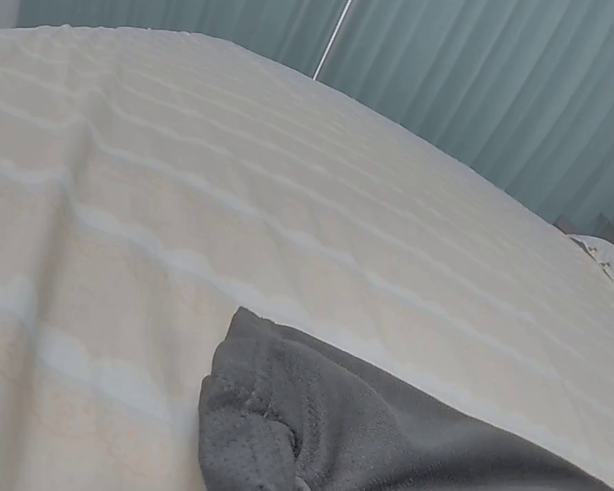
Would you say the spot at pixel (x=105, y=5) or the spot at pixel (x=239, y=85) is farther from the camera? the spot at pixel (x=105, y=5)
What's the z-distance of the spot at pixel (x=5, y=23) from the camera? No need to be exact. about 1334 mm
Would you say the spot at pixel (x=576, y=393) sits under 120 mm away from the camera? Yes or no? no
Next, the distance between the spot at pixel (x=239, y=85) and the spot at pixel (x=105, y=5). No need to be exact. about 1480 mm
